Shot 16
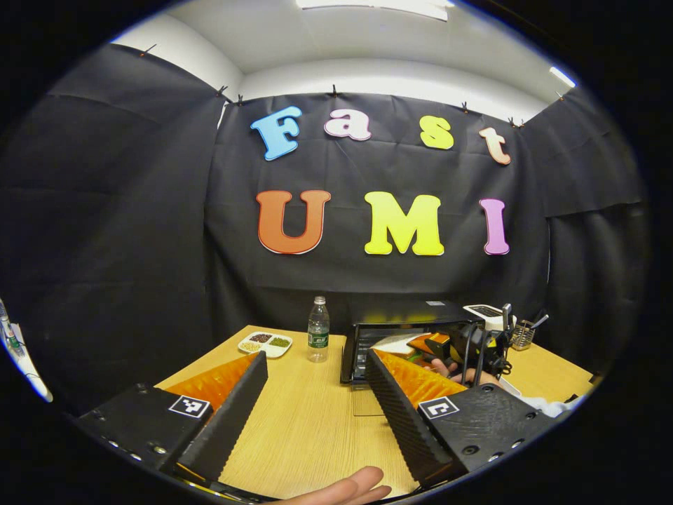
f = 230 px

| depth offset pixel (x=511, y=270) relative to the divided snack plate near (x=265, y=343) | 7.3 inches. |
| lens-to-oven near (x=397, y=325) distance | 15.9 inches. |
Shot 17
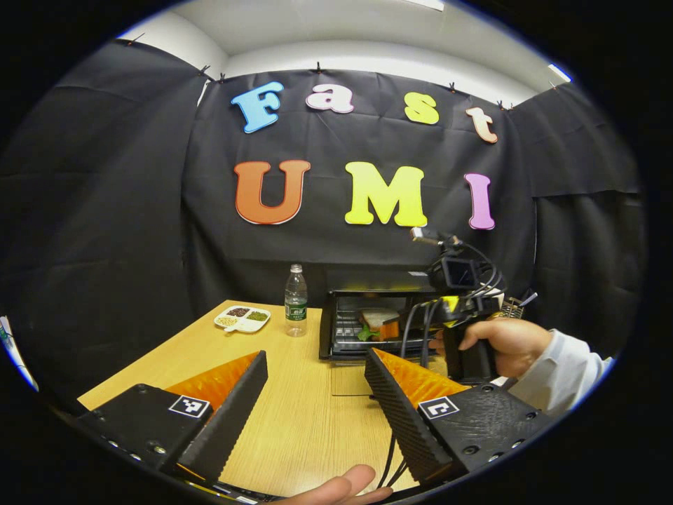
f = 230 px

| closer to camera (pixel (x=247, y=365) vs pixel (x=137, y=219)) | Pixel (x=247, y=365). |
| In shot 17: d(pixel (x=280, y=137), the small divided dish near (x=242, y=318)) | 30.3 inches. |
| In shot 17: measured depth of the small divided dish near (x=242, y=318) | 22.4 inches. |
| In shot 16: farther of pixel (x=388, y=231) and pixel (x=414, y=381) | Pixel (x=388, y=231). |
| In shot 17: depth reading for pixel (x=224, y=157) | 28.7 inches. |
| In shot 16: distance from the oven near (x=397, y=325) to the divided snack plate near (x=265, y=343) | 15.9 inches. |
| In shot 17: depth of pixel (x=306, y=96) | 30.0 inches. |
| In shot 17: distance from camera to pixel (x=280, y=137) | 30.2 inches. |
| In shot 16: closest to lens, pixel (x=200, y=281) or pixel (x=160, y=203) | Pixel (x=160, y=203). |
